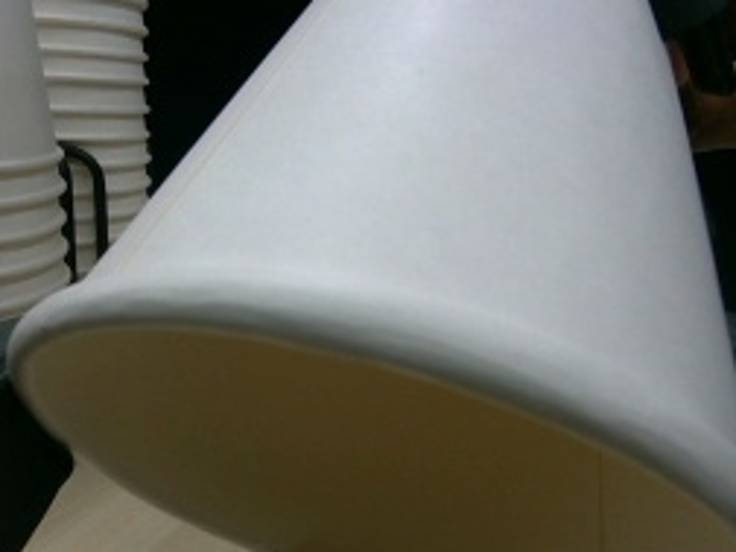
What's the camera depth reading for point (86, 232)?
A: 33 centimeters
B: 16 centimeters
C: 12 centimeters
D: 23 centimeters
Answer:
A: 33 centimeters
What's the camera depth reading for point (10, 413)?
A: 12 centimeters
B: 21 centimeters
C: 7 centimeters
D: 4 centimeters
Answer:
C: 7 centimeters
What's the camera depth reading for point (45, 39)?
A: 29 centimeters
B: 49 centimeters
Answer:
A: 29 centimeters
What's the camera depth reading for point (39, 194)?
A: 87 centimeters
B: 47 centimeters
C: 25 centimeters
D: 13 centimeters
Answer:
C: 25 centimeters
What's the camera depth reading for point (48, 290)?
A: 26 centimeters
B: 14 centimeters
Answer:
A: 26 centimeters
